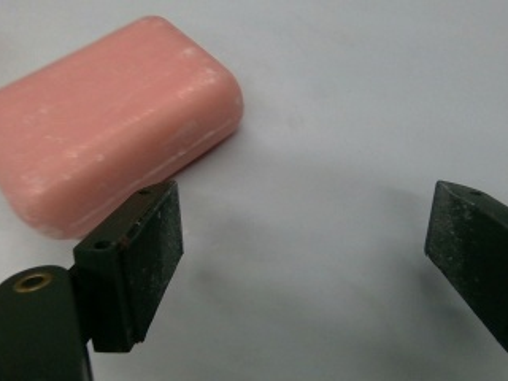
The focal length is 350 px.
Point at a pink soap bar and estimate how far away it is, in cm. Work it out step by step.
Location: (89, 129)
Edge pixels: (2, 188), (205, 52)
Size in pixels = sqrt((205 - 2)**2 + (188 - 52)**2) = 244 px
True size ~ 7.1 cm
Depth = focal length * true size / size in pixels = 350 * 7.1 / 244 = 10.2 cm
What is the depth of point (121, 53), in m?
0.11
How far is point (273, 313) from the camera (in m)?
0.10
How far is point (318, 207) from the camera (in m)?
0.12
